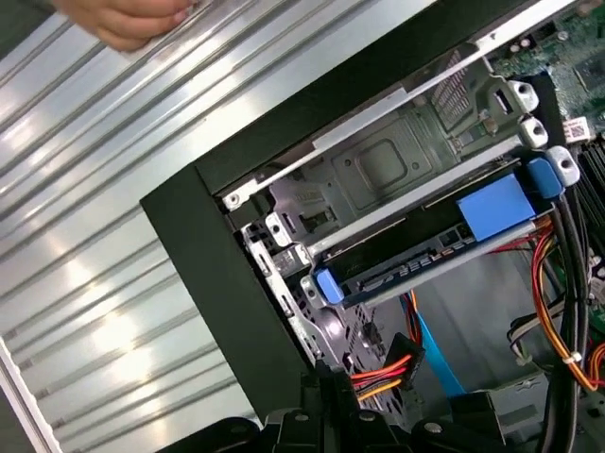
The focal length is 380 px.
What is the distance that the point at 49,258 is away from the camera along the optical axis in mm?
410

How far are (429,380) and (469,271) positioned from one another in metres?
0.105

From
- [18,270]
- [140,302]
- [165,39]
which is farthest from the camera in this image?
[18,270]

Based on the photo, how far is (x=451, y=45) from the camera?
0.144 meters

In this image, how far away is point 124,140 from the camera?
375mm

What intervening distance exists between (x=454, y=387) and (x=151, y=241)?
308 mm

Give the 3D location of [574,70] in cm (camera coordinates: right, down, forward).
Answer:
(19.7, -11.7, 26.8)

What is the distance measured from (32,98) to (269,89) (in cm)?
26.0

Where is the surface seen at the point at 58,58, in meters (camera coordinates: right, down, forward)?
(-0.249, -0.176, 0.376)

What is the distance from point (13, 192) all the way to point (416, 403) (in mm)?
467

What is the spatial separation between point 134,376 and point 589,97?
48.2cm

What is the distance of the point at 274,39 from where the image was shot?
33.2cm

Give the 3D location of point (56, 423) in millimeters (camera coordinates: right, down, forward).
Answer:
(-286, 224, 429)

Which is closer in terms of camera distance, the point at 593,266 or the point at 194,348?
the point at 593,266

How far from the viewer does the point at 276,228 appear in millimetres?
184

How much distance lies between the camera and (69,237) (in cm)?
40.2

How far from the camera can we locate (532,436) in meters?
0.304

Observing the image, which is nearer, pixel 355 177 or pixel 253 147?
pixel 253 147

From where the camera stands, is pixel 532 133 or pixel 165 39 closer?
pixel 532 133

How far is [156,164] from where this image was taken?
1.217 feet

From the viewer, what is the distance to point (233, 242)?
0.174 m

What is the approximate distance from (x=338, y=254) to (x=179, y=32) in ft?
0.961

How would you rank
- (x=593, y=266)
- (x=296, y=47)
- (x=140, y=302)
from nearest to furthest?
(x=593, y=266) < (x=296, y=47) < (x=140, y=302)
